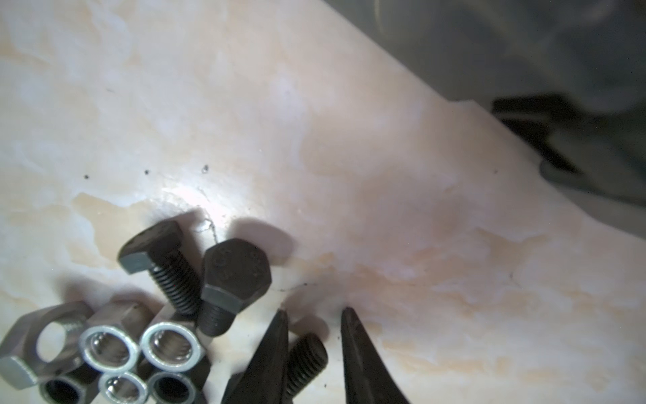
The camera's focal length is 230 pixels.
### Along the camera's left-right direction, which way would the silver nut at (x=108, y=342) have to move to get farther from the black screw at (x=308, y=355): left or right?
left

### Suppose the black screw at (x=308, y=355) stays put and the silver nut at (x=108, y=342) gets nudged away from it. Seen from the camera, does the silver nut at (x=108, y=342) slide left or right?
left

